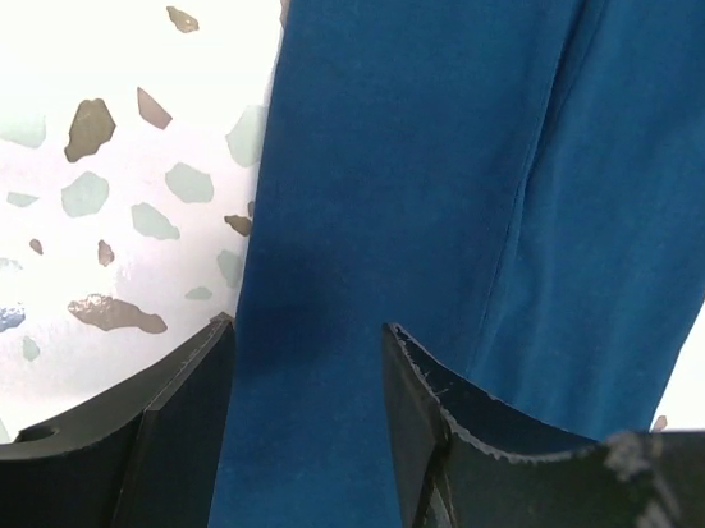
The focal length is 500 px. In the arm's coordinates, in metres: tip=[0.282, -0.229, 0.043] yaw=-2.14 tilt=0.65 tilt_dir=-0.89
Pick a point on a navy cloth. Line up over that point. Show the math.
Navy cloth: at (497, 175)
Spot straight below the gripper: (290, 303)
Offset right in the picture ≈ 0.077 m
Offset up in the picture ≈ 0.043 m
Picture right, in the arm's axes = (cos(yaw), sin(yaw)) = (cos(-2.14), sin(-2.14)) = (-0.539, -0.842)
Picture up, in the arm's axes = (-sin(yaw), cos(yaw)) = (0.842, -0.539)
Move = offset right · picture right + offset up · picture up = 0.077 · (-0.539, -0.842) + 0.043 · (0.842, -0.539) = (-0.005, -0.088) m
New position = tip + move = (0.282, -0.229) + (-0.005, -0.088) = (0.277, -0.317) m
Distance to move = √((-0.005)² + (-0.088)²) = 0.088 m
Lined up to begin with (within 0.02 m)? 0.088 ≥ 0.02, so no
